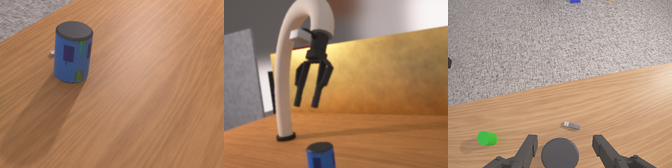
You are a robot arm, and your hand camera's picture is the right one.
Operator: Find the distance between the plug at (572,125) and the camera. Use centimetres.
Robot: Maybe 36.7 centimetres.
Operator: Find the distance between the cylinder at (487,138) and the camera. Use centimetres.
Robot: Maybe 30.8 centimetres.
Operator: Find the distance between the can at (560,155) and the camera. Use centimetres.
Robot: Maybe 24.4 centimetres.
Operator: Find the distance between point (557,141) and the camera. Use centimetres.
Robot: Maybe 25.6 centimetres.
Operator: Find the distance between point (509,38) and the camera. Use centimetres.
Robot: Maybe 150.2 centimetres.
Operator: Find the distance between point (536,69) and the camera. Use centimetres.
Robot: Maybe 133.8 centimetres.
